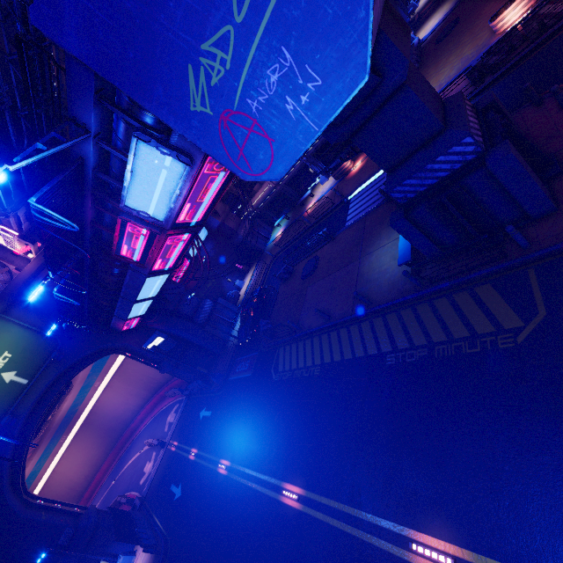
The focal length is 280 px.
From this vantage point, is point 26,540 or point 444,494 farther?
point 26,540

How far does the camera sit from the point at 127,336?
2705 centimetres

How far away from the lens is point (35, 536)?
19719 millimetres

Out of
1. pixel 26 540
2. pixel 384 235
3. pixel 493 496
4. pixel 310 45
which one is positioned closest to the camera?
pixel 310 45

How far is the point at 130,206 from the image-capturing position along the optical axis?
9.98 m

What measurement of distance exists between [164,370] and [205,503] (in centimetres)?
1467

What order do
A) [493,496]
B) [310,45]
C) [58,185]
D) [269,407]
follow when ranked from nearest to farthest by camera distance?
1. [310,45]
2. [493,496]
3. [58,185]
4. [269,407]

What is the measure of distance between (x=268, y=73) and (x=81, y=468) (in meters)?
64.2

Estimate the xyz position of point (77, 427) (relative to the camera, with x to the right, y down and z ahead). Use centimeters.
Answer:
(-3276, 2342, 4528)

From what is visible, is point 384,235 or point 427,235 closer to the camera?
point 427,235

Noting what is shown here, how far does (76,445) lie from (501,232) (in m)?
61.8

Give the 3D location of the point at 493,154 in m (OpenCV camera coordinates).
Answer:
(6.15, -3.68, 8.15)

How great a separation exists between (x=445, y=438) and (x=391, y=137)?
9.23 m

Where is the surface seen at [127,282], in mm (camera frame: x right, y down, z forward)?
(-9066, 78, 16625)

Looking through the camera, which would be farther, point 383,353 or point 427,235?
point 383,353

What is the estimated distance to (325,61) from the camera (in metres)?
5.22

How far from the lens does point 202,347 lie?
28.5 m

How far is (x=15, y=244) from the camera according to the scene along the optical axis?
24.5m

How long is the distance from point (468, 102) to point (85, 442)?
62.3 m

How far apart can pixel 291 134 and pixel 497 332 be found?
8.14 m

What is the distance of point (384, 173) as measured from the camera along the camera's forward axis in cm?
1983

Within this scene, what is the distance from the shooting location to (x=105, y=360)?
1326 inches

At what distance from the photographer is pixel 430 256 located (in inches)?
448
